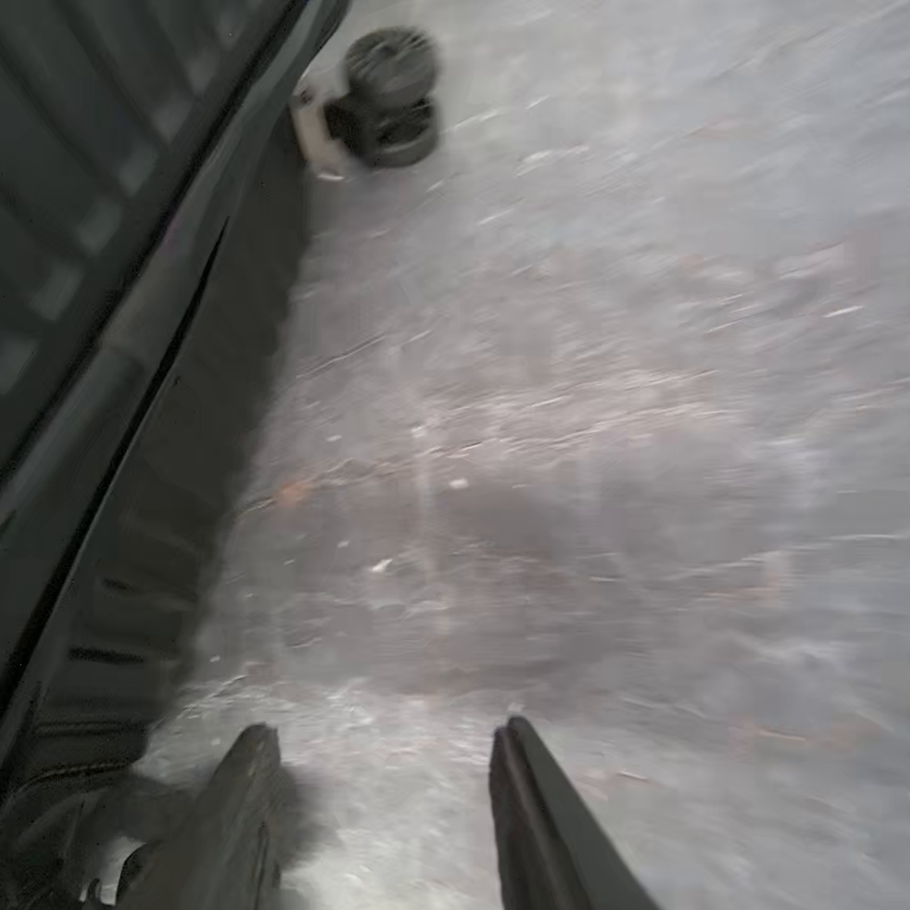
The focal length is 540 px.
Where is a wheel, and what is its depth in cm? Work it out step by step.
Pixel: (390, 61)
Edges: (346, 77), (437, 59)
Size in pixels = √((437 − 346)² + (77 − 59)²) = 93 px
True size ≈ 5.0 cm
Depth = focal length × true size ÷ size in pixels = 540 × 5.0 ÷ 93 = 29.0 cm
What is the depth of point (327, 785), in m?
0.207
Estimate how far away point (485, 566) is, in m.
0.224
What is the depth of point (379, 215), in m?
0.304
